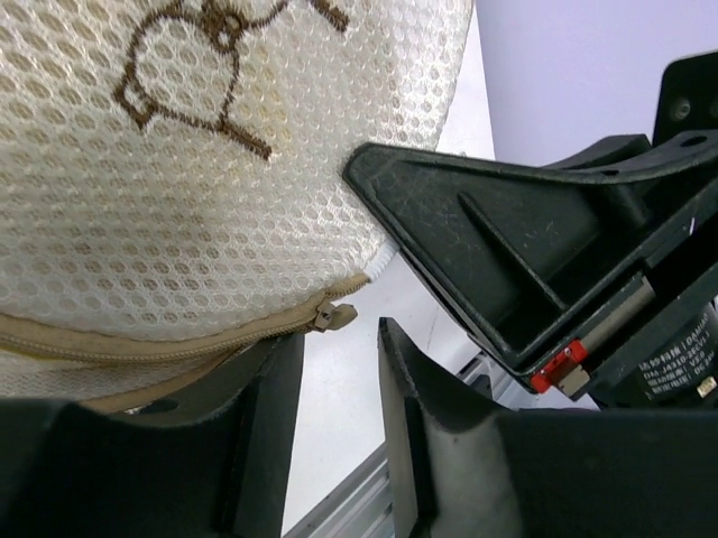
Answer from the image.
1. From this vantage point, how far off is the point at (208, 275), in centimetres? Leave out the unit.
11
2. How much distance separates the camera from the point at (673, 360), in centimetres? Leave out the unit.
15
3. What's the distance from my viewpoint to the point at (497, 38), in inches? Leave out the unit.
24
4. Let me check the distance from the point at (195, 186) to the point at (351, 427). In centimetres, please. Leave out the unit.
29
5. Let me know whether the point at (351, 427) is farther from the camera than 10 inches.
Yes
